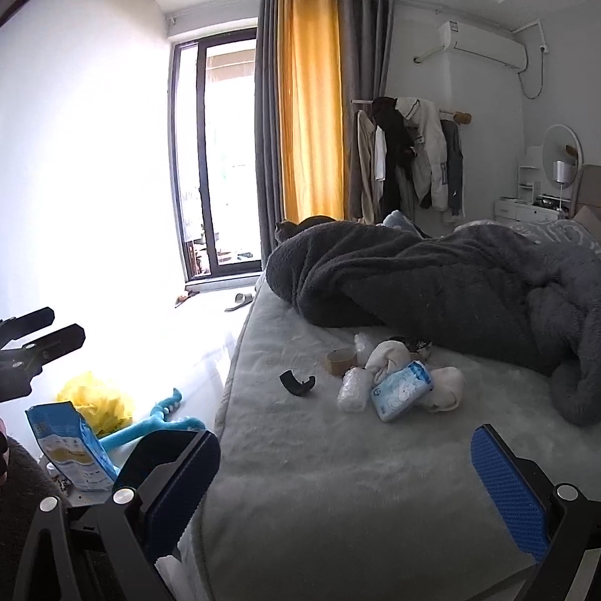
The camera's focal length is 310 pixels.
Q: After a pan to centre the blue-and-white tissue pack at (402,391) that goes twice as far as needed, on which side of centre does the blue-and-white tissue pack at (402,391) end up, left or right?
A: left
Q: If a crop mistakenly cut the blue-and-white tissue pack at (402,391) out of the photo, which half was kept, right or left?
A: left
